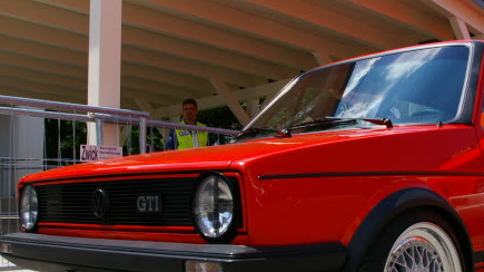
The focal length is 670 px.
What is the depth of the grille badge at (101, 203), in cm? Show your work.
Edges: (98, 188), (101, 218)
Physical size ≈ 10.3 cm
Apparent size = √((101 − 98)² + (218 − 188)²) = 30 px
Depth = focal length × physical size / apparent size = 670 × 10.3 / 30 = 230.0 cm
